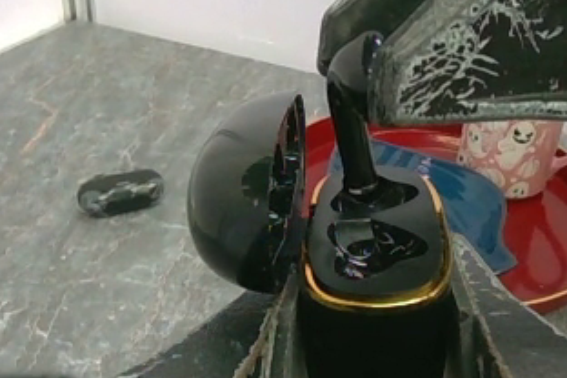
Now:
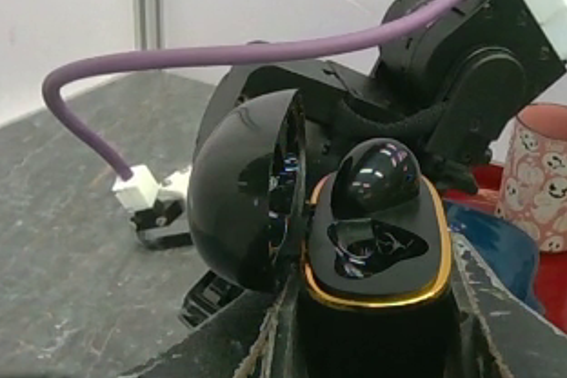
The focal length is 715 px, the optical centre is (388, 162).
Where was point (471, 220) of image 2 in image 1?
[434, 171]
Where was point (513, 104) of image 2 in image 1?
moved
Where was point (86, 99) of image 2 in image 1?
[11, 55]
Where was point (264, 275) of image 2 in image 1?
on the gripper
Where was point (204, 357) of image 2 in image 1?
on the gripper
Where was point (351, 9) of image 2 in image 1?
out of view
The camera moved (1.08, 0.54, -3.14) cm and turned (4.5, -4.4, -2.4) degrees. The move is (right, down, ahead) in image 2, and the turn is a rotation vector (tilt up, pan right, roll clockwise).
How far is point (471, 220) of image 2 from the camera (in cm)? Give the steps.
Same point in image 1: (434, 171)
Lens distortion: small
Without the rotation = (434, 171) rotated by (-4.5, 4.4, 2.4) degrees = (488, 231)
Parallax in x = 488 - 471 = 17 px
Pixels from centre = 488 - 388 = 100 px
Depth = (focal length * move right - pixels from centre * move ahead) / parallax = (715 * 1.08 - 100 * (-3.14)) / 17 = (772.2 - (-314)) / 17 = 1086.2 / 17 = 63.9 cm
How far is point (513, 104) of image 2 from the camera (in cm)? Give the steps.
Same point in image 1: it moved, so can't triangulate
Depth: about 31.9 cm
